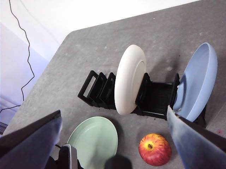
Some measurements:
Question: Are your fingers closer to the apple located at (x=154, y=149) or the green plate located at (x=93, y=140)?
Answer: the apple

